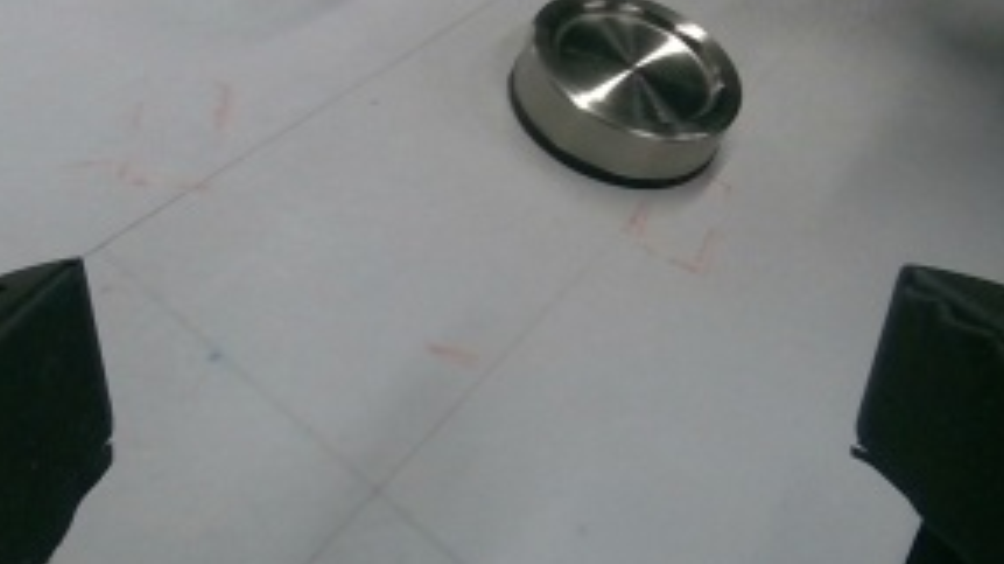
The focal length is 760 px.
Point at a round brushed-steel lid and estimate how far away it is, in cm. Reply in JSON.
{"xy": [624, 82], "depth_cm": 23.5}
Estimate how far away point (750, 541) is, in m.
0.182
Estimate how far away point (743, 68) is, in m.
0.284
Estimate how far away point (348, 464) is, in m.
0.172
